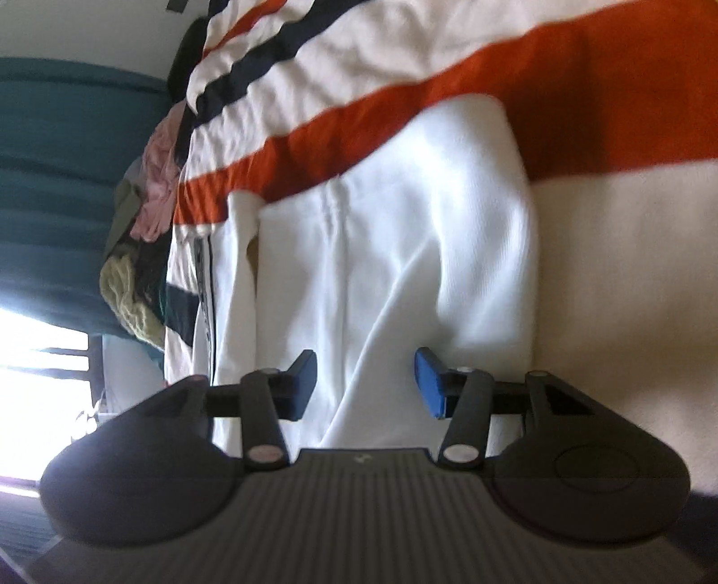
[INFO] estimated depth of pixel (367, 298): 0.193 m
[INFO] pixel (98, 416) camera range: 1.237 m
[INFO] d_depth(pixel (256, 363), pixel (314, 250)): 0.043 m
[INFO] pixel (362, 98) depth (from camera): 0.222 m
